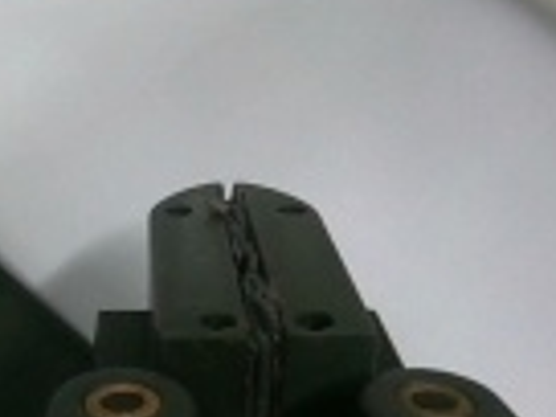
depth of pixel column 255, row 410
A rough figure will do.
Approximately 78 millimetres.
How far does pixel column 292, row 153 lie from the point of view of this shot? A rough figure will do.
Approximately 132 millimetres.
Which lies at a shorter distance from the camera: pixel column 153, row 198 or pixel column 329, row 30?
Pixel column 153, row 198.
What is the distance between the camera and pixel column 549, row 398? A rough figure will do.
Approximately 123 millimetres.
From pixel column 329, row 30, how far is pixel column 292, row 153? A rough figure will do.
Approximately 25 millimetres.
